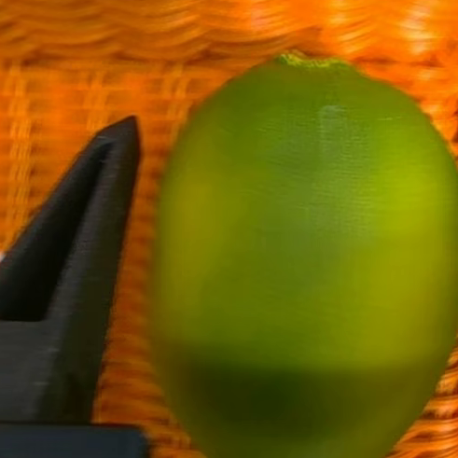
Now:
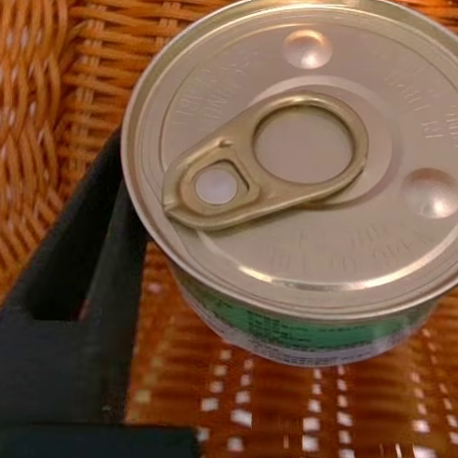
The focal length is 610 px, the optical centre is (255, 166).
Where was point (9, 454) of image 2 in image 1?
on the gripper
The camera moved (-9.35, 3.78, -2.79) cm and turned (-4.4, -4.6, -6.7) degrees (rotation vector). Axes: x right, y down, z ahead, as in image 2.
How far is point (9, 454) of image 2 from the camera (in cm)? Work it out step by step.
In image 1: it moves with the camera, so can't triangulate
Depth by eye ≈ 6.8 cm
